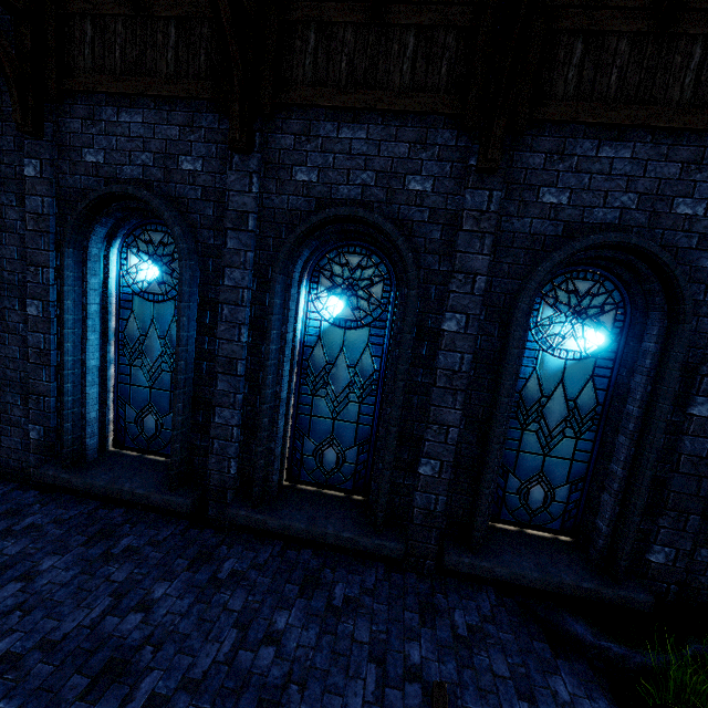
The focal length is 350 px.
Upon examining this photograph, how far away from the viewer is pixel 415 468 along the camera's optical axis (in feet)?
15.8

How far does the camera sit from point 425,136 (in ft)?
13.9

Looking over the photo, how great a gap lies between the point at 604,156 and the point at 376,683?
6075mm

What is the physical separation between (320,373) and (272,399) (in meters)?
0.80

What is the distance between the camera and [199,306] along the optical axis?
493 centimetres

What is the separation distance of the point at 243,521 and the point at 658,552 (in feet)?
17.6

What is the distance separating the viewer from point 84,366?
17.2ft

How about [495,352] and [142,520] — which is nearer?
[495,352]

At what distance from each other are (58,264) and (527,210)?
6.43 meters

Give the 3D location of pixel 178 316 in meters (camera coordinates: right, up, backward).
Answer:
(-2.32, 0.49, -4.69)

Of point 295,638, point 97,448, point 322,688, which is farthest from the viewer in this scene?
point 97,448

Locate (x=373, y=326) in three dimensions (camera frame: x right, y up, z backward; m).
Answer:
(0.27, 0.38, -5.02)

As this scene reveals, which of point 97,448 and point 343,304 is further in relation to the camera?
point 97,448

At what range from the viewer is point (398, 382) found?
4.40 meters

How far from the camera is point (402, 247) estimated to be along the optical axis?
4172 millimetres

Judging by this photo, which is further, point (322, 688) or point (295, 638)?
point (295, 638)

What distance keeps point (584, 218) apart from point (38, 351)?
767 cm

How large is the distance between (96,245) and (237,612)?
5.19 metres

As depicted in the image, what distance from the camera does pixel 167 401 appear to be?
564 cm

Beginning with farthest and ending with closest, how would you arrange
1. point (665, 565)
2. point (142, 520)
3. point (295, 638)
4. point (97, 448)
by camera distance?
point (97, 448), point (142, 520), point (665, 565), point (295, 638)

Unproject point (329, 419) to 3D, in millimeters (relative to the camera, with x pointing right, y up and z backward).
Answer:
(-373, -986, -5305)

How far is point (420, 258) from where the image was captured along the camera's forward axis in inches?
174

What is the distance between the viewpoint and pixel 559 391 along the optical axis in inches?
189
